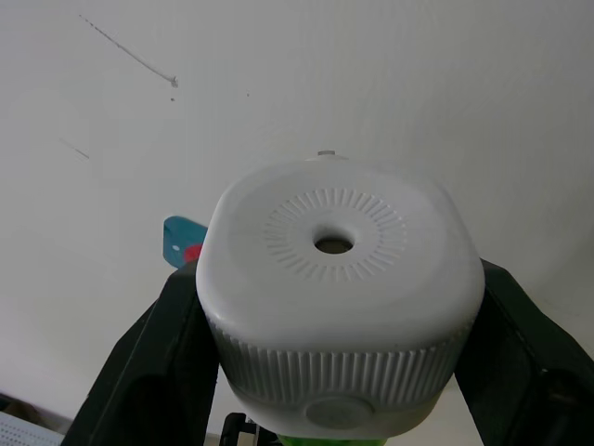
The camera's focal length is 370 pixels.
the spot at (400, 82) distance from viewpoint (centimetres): 17.7
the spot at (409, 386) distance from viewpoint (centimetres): 6.7
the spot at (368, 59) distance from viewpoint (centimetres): 17.5
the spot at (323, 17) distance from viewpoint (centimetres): 16.8
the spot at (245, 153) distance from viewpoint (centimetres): 23.6
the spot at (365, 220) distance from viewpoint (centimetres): 7.8
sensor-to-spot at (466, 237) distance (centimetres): 7.4
